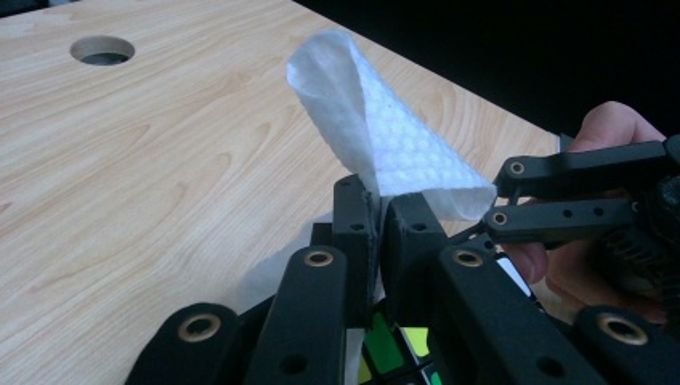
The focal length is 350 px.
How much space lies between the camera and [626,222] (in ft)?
0.390

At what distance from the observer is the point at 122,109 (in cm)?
27.0

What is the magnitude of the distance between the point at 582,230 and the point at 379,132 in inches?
3.34

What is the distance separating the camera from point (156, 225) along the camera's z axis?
8.46 inches

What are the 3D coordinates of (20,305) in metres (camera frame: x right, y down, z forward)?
(-0.159, 0.056, 0.171)

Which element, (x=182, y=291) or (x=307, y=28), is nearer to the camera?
(x=182, y=291)

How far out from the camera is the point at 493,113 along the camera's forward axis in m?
0.396

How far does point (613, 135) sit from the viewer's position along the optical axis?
145 mm

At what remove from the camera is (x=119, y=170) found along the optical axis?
0.234 meters

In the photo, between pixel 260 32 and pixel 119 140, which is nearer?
pixel 119 140

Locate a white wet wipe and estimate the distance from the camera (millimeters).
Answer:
[384, 127], 99 millimeters

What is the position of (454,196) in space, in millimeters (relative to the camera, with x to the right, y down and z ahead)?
(32, 1, 98)

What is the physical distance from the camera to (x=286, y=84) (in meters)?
0.340

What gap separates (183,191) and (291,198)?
0.073m

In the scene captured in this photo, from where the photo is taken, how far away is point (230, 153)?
0.874 ft

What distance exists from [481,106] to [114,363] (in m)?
0.401

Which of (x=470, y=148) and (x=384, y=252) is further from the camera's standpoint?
(x=470, y=148)

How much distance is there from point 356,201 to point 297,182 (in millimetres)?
176
